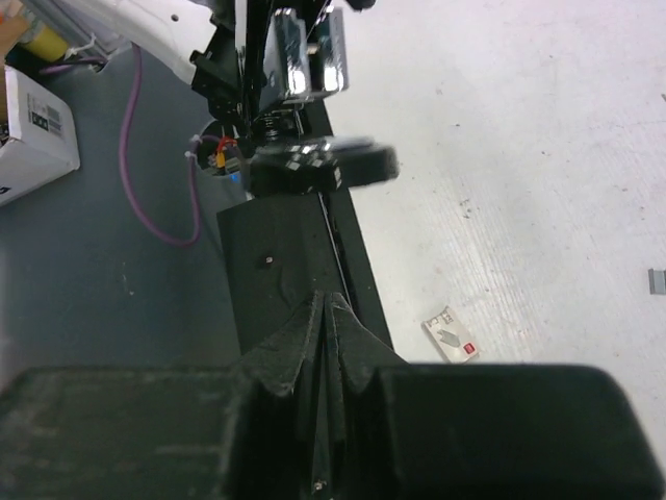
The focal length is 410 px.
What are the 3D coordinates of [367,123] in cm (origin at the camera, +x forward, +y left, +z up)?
(50.9, -4.6, 15.5)

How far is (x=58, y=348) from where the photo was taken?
534mm

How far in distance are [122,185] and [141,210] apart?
6.0 centimetres

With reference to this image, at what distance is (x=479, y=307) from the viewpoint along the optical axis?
1.340ft

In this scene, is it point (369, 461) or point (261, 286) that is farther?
point (261, 286)

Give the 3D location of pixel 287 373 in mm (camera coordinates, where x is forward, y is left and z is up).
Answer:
(75, 8, -23)

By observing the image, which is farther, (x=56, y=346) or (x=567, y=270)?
(x=56, y=346)

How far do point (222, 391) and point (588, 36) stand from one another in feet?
1.918

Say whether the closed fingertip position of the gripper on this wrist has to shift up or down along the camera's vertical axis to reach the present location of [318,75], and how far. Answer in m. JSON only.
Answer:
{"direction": "up", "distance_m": 0.059}

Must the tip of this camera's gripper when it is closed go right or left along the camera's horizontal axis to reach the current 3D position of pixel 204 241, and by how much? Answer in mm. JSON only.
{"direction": "left", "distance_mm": 159}

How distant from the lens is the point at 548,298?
0.394 metres

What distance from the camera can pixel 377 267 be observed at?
45.0 cm

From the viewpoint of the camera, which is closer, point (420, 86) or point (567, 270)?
point (567, 270)

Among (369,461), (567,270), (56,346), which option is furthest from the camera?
(56,346)

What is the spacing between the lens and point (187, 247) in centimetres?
52.7

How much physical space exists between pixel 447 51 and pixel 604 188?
24.6cm

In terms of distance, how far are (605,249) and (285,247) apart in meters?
0.333

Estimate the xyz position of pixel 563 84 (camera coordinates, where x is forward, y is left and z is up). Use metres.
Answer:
(0.455, -0.261, 0.183)

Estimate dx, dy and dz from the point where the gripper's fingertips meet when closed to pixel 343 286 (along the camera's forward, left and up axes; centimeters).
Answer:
(30.6, -1.7, -2.4)

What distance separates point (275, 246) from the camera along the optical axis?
1.607 feet

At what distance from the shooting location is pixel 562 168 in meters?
0.427

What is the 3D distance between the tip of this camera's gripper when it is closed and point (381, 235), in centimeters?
31.8

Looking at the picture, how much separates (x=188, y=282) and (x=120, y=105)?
0.334 meters

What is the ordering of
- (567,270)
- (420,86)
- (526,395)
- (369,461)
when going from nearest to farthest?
(526,395)
(369,461)
(567,270)
(420,86)

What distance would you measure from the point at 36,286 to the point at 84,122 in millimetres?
268

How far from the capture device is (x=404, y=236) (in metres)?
0.452

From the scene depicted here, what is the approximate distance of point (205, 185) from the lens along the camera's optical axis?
21.59 inches
